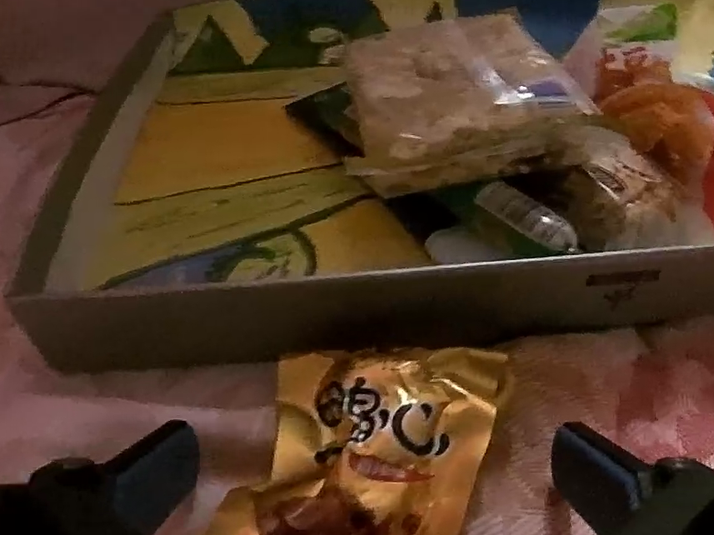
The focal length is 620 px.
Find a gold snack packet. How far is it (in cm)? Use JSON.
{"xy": [381, 436], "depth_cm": 14.9}
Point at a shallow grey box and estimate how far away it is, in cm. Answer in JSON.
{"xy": [496, 300], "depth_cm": 16.7}
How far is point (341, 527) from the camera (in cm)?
13.7
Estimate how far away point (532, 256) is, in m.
0.176
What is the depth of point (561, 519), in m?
0.147
